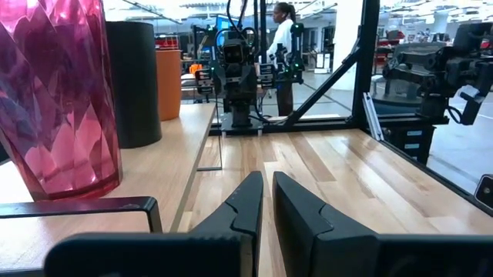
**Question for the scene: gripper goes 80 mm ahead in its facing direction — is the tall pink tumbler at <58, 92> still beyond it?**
no

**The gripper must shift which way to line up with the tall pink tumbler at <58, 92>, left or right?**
left

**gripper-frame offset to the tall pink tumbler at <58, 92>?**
128 mm to the left, 31 mm up, 56 mm forward

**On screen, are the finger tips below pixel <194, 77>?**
yes

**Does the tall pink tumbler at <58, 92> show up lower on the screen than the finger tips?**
no

